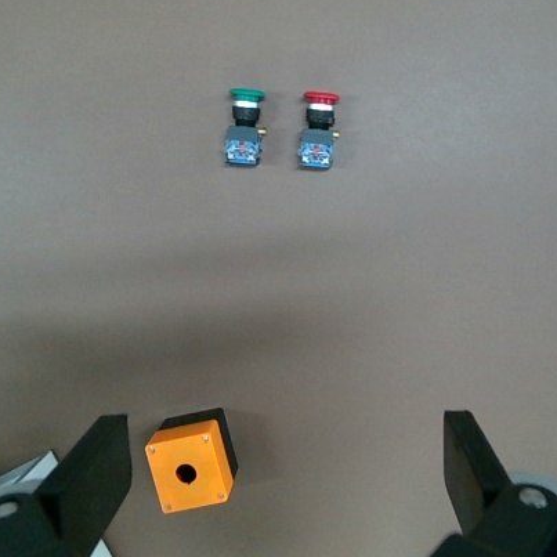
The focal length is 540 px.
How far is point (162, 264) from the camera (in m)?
0.602
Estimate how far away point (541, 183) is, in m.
0.576
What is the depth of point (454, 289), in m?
0.592
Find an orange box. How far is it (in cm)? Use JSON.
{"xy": [192, 460], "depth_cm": 56.0}
